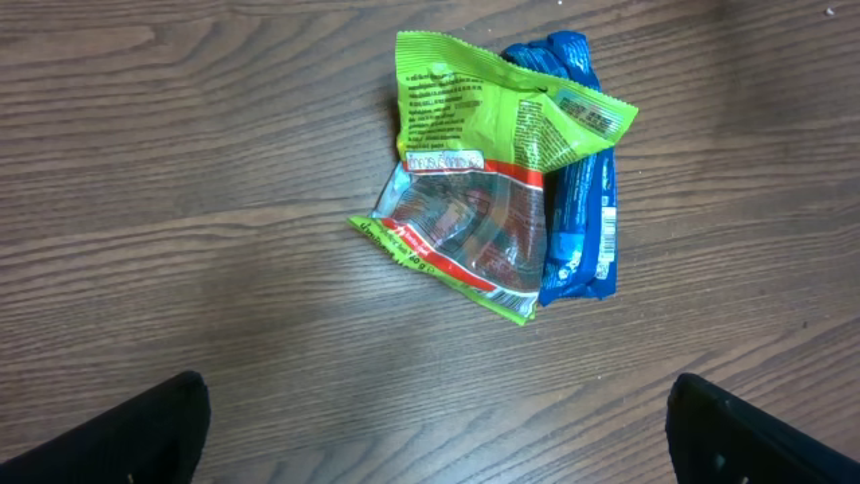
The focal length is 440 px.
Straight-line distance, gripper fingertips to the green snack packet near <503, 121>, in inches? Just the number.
7.4

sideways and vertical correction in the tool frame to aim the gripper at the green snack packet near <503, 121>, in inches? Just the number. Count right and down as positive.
(1.6, -1.0)

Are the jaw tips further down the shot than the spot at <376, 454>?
no

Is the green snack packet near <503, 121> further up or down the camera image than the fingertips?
up

